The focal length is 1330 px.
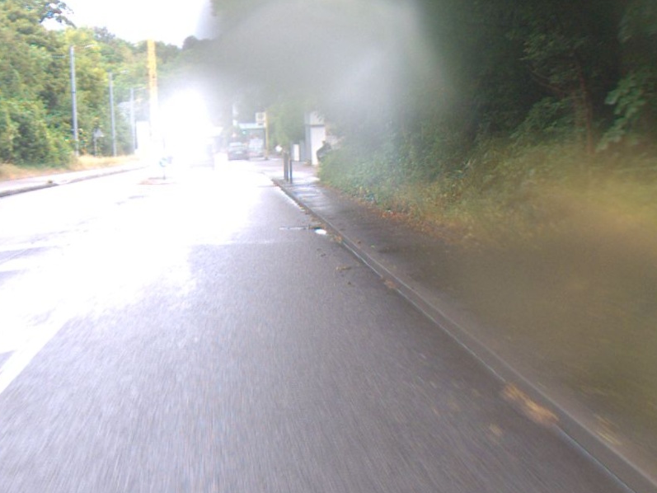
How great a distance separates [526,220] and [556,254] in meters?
3.21

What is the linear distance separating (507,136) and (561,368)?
1659 centimetres

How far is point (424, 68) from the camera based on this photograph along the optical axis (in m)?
29.1

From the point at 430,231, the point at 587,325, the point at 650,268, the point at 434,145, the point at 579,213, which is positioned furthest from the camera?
the point at 434,145

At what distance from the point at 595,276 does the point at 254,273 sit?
4.95 meters

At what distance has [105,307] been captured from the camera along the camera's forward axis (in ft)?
41.8

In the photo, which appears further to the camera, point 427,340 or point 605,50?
point 605,50

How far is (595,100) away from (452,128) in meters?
7.89

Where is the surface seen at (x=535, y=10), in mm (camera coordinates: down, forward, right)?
(-3324, 19937, 3031)

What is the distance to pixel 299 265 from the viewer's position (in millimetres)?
17748

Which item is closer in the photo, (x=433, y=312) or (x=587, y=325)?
(x=587, y=325)

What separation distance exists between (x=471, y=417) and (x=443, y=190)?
16.3 metres

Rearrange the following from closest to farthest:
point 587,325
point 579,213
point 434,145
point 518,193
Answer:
point 587,325 < point 579,213 < point 518,193 < point 434,145

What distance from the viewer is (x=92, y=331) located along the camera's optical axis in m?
11.0

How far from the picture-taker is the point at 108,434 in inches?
281

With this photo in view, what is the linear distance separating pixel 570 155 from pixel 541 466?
1181 centimetres

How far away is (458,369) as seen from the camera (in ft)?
31.7

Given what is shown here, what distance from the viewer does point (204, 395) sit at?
27.3 feet

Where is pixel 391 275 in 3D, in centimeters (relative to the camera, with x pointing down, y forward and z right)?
(32, 1577, 72)

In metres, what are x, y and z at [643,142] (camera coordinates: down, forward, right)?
(-1.40, 19.10, 4.33)

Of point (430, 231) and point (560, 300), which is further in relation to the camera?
point (430, 231)

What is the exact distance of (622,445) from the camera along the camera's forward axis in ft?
22.2

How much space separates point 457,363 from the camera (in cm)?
978
